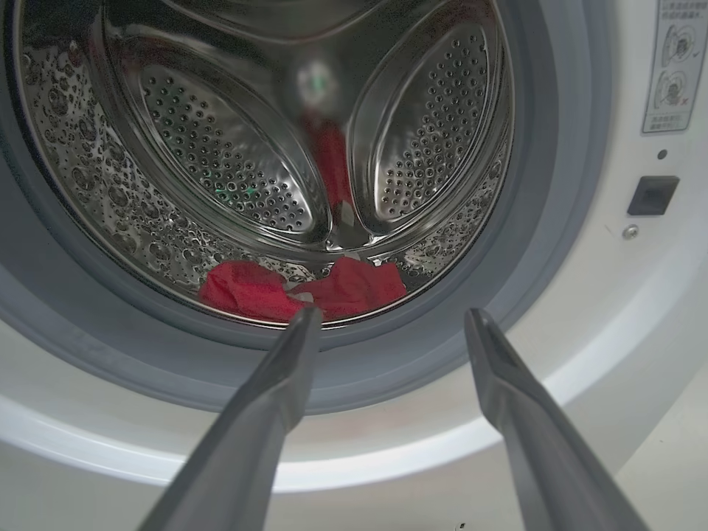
What is the distance between the camera and the grey gasket at pixel (554,243) (inches)? Digits only.
6.9

Please tell me the depth of pixel (369,497) as seen from the camera. (Unit: inches) Digits only.
11.9

Range to pixel (471,488) (inches)? Digits only.
12.0

Is it the case that pixel (582,105) lies farther from the camera than pixel (175,381)?
no

